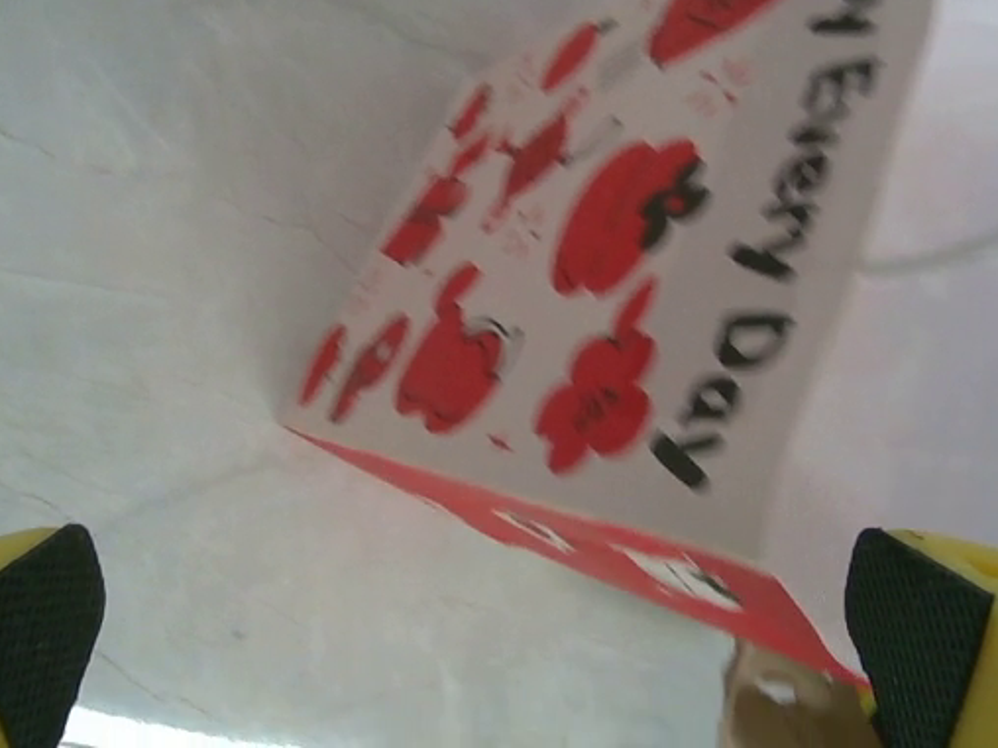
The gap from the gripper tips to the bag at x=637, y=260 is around thirteen centimetres.
